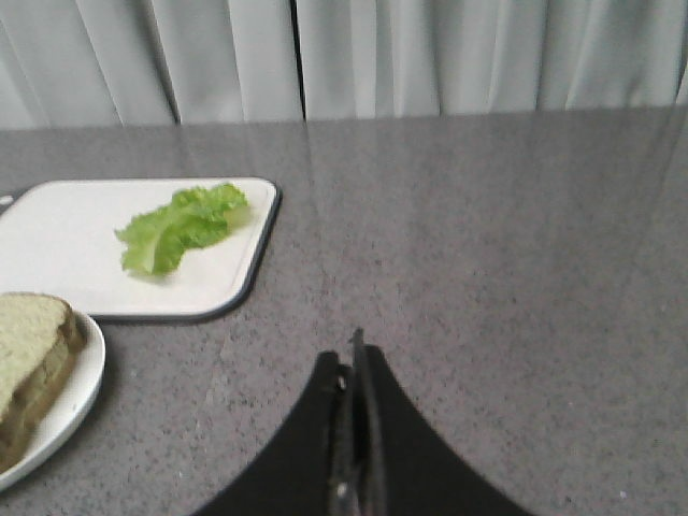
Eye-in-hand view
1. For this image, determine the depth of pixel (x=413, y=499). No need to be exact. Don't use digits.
six centimetres
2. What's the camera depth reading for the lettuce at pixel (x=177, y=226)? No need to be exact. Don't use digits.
fifty-three centimetres
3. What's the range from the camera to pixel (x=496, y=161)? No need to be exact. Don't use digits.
sixty-four centimetres
